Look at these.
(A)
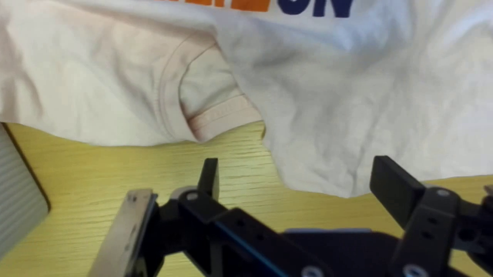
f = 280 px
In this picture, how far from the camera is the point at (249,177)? Maybe 0.260 metres.
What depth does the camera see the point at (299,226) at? Roughly 0.272 metres from the viewpoint.
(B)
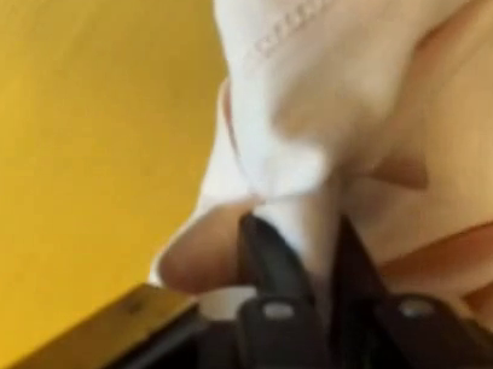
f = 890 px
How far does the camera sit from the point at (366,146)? Roughly 0.165 metres.
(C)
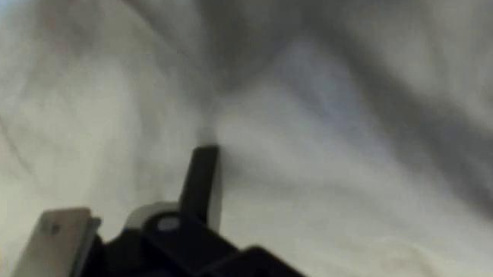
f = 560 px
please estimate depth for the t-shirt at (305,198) 0.167 metres.
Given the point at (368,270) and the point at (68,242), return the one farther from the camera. The point at (368,270) sits farther back.
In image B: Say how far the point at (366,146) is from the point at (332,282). I get 0.028 metres.
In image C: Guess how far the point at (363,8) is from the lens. I'd estimate 0.142 metres.
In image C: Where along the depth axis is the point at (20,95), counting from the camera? Maybe 0.150 metres.
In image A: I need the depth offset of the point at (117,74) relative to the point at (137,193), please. Roughly 0.120 metres farther from the camera.
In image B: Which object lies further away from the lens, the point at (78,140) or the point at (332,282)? Looks like the point at (78,140).
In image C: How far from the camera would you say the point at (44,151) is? Maybe 0.160 metres.
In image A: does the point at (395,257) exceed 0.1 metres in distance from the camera nope
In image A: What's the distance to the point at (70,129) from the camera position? 0.247 metres, roughly.
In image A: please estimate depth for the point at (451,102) Close to 0.239 metres.
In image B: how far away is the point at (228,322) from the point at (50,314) Roughly 0.259 metres.
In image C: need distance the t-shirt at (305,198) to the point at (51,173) Just about 0.074 metres.
